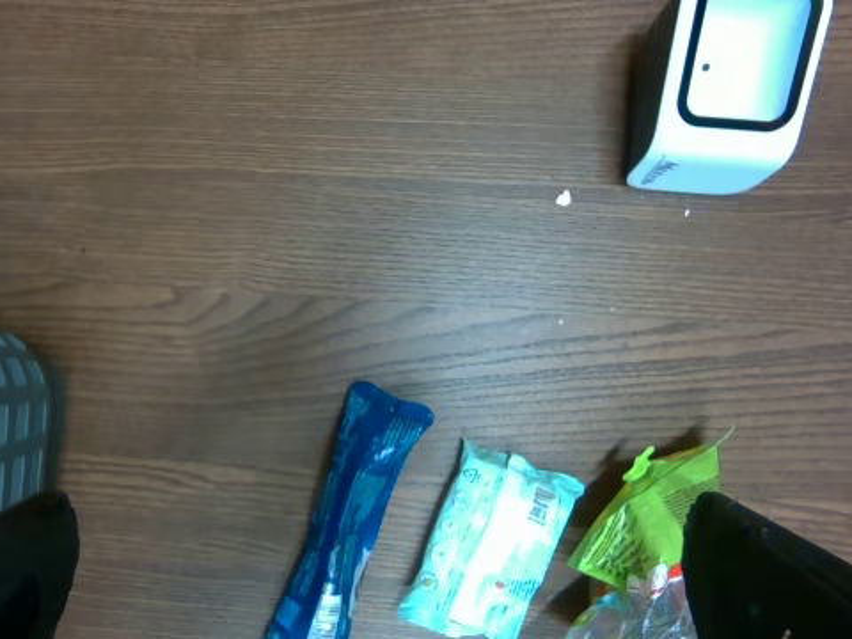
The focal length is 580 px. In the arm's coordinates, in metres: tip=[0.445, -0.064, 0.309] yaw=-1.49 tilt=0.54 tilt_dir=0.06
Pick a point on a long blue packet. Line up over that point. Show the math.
Long blue packet: at (387, 423)
Where the gripper would land: (364, 409)
Gap right in the picture ≈ 0.015 m
Gap up in the picture ≈ -0.008 m
Picture right, in the arm's axes = (cos(yaw), sin(yaw)) = (cos(-1.49), sin(-1.49)) = (0.081, -0.997)
Picture up, in the arm's axes = (-sin(yaw), cos(yaw)) = (0.997, 0.081)
Move = gap right × picture right + gap up × picture up = 0.015 × (0.081, -0.997) + (-0.008) × (0.997, 0.081) = (-0.007, -0.016) m
Goal = tip + move = (0.445, -0.064) + (-0.007, -0.016) = (0.438, -0.080) m
Length of the move = √((-0.007)² + (-0.016)²) = 0.017 m
Lined up already (within 0.02 m)? 0.017 < 0.02, so yes
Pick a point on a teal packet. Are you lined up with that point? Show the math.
Teal packet: at (508, 503)
Where the gripper would land: (364, 409)
Gap right in the picture ≈ 0.093 m
Gap up in the picture ≈ -0.060 m
Picture right, in the arm's axes = (cos(yaw), sin(yaw)) = (cos(-1.49), sin(-1.49)) = (0.081, -0.997)
Picture up, in the arm's axes = (-sin(yaw), cos(yaw)) = (0.997, 0.081)
Move = gap right × picture right + gap up × picture up = 0.093 × (0.081, -0.997) + (-0.060) × (0.997, 0.081) = (-0.052, -0.098) m
Goal = tip + move = (0.445, -0.064) + (-0.052, -0.098) = (0.393, -0.162) m
Length of the move = √((-0.052)² + (-0.098)²) = 0.111 m
Lined up (within 0.02 m)? 0.111 ≥ 0.02, so no
